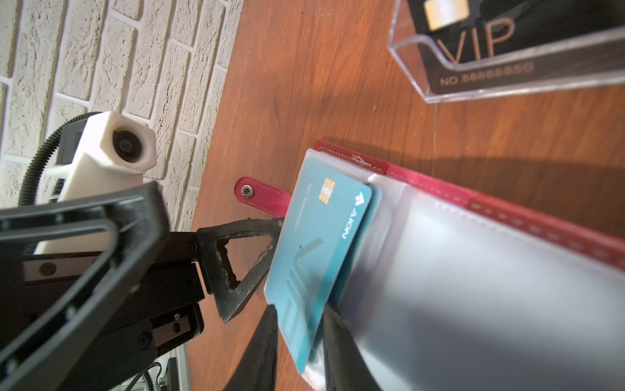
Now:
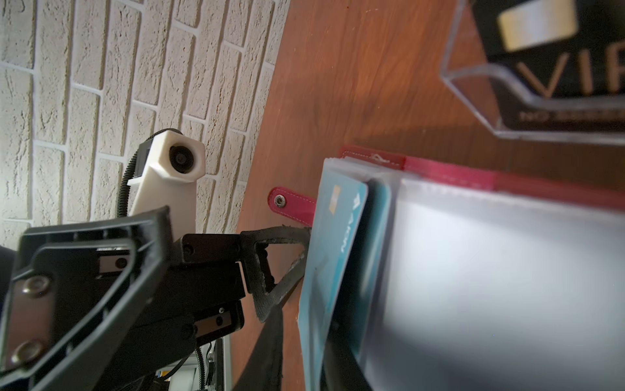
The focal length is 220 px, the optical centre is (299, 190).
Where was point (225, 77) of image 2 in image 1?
[172, 76]
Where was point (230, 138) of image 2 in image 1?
[179, 141]
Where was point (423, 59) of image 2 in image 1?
[369, 52]
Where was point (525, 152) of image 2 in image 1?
[444, 110]
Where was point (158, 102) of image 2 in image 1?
[90, 97]
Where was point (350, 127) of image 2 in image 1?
[310, 114]
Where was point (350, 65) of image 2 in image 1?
[307, 61]
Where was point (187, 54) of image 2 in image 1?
[127, 47]
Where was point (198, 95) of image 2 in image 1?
[141, 92]
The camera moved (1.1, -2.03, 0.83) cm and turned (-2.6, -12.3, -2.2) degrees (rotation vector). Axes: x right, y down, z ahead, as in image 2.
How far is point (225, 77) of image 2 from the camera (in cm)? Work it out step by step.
Same point in image 1: (172, 76)
Lens distortion: small, but non-square pixels can throw off triangulation
Estimated depth ≈ 48.0 cm
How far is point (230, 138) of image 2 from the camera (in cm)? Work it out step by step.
Same point in image 1: (179, 141)
Lens distortion: small
With the camera's turn undone = (179, 141) rotated by (2.6, 12.3, 2.2) degrees = (236, 132)
Parallax in x = 236 − 230 = 6 px, too small to triangulate
Estimated depth ≈ 52.1 cm
